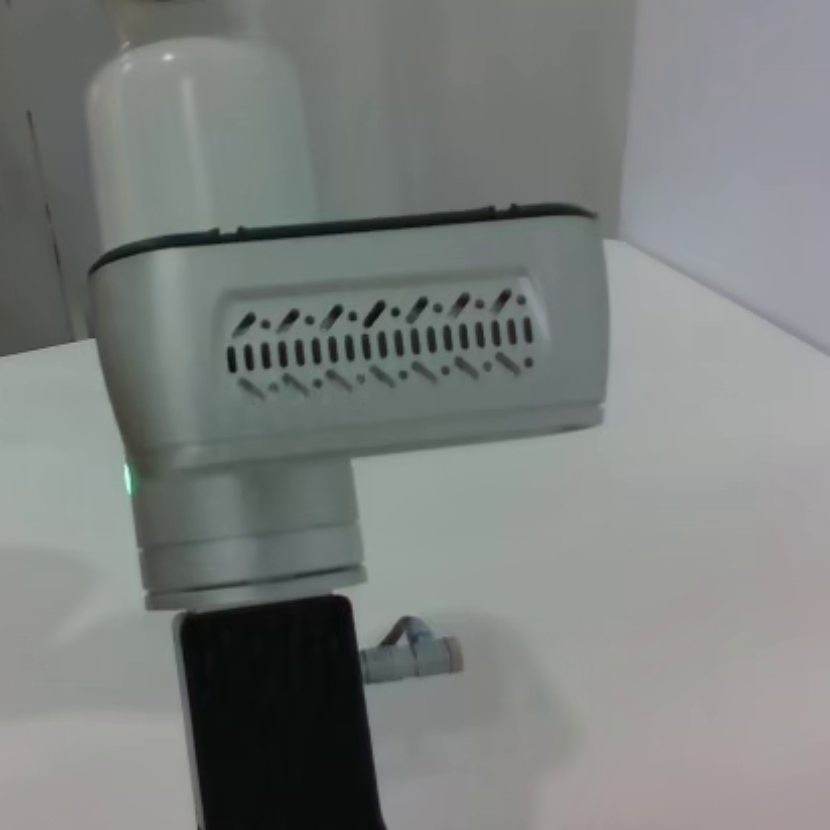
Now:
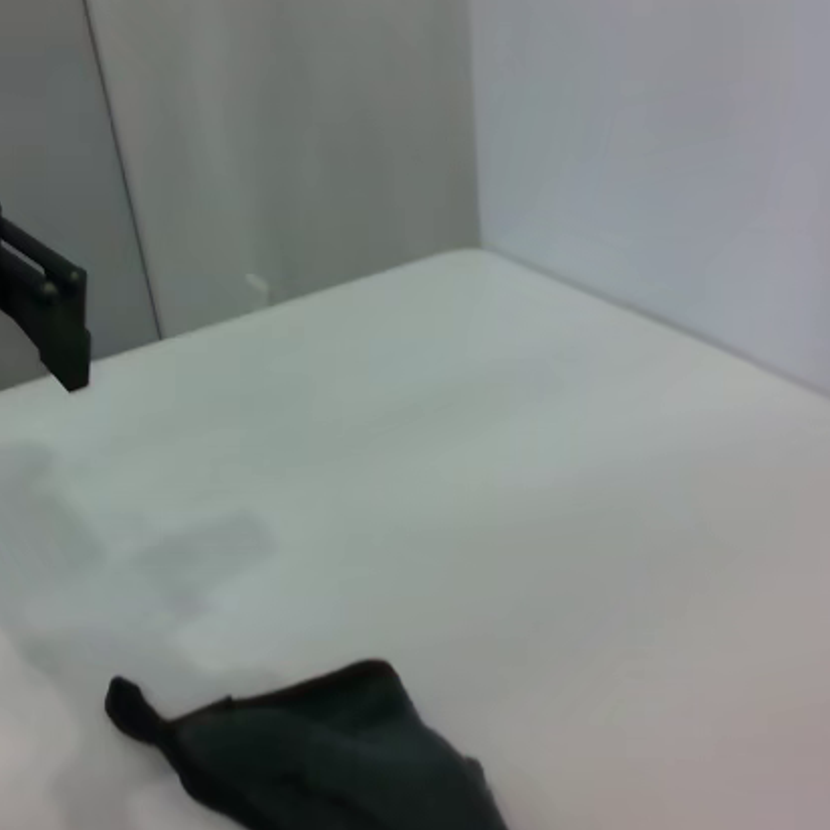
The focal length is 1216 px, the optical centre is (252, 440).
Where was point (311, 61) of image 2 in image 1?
[452, 34]
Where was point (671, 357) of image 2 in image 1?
[800, 376]
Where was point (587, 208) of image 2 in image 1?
[729, 216]
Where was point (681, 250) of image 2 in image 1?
[824, 270]
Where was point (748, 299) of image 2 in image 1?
out of view
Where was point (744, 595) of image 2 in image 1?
out of view
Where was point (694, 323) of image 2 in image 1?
[826, 344]
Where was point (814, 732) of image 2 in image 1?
out of view
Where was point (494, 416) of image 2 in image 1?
[613, 414]
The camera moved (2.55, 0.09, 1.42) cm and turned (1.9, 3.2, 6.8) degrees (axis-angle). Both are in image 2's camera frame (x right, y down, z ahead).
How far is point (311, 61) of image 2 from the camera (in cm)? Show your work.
Match in image 1: (452, 34)
Lens distortion: small
Corrected for the turn = (452, 34) rotated by (-1.9, -3.2, -6.8) degrees = (335, 64)
Parallax in x = 335 - 311 = 24 px
Pixels from centre = 335 - 252 = 83 px
Depth = (focal length * move right - pixels from centre * move ahead) / parallax = (1216 * 2.55 - 83 * 1.42) / 24 = (3100.8 - 117.86) / 24 = 2982.94 / 24 = 124.3 cm
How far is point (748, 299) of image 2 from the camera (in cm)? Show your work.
Match in image 1: out of view, so can't triangulate
Depth by eye ≈ 64.3 cm
